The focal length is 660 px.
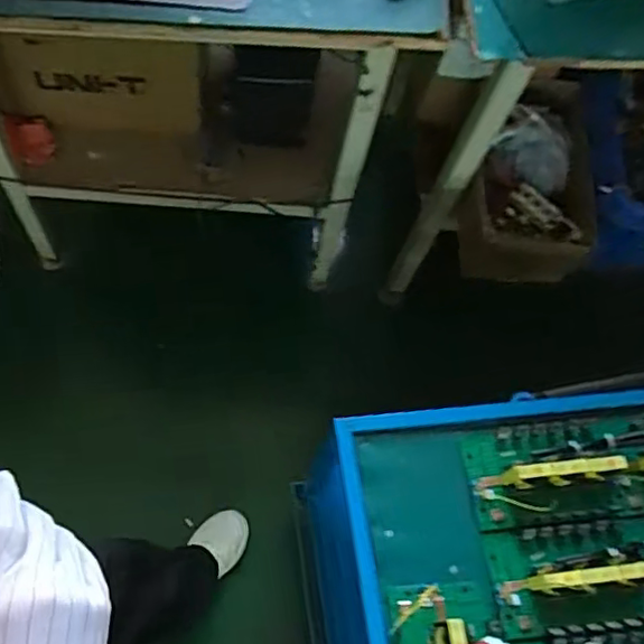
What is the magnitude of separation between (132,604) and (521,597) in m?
0.547

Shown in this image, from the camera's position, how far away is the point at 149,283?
169.2cm

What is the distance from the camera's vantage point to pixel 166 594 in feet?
3.266

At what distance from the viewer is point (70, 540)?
0.379 m

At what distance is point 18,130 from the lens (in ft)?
4.215

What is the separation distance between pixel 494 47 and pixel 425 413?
0.510 metres

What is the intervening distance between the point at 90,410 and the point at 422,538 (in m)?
1.175

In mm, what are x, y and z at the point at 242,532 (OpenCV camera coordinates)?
(-171, 437, 1307)

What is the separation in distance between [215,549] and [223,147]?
827 mm

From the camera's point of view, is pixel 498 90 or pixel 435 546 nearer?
pixel 435 546

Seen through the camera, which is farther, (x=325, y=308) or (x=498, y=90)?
(x=325, y=308)

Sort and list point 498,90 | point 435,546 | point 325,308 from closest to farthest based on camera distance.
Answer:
point 435,546
point 498,90
point 325,308

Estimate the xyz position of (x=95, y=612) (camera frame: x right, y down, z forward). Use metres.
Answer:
(-0.133, 0.171, 0.354)

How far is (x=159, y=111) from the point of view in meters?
1.327

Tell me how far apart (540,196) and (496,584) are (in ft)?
2.405

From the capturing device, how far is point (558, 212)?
1299mm

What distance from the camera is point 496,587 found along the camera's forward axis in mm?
856

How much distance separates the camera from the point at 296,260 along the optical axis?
5.488 ft

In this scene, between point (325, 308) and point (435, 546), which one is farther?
point (325, 308)

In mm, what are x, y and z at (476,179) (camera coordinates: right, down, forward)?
(251, -235, 1260)

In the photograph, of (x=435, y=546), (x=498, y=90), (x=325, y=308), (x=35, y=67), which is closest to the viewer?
(x=435, y=546)

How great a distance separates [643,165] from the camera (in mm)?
1337

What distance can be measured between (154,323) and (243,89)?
690mm
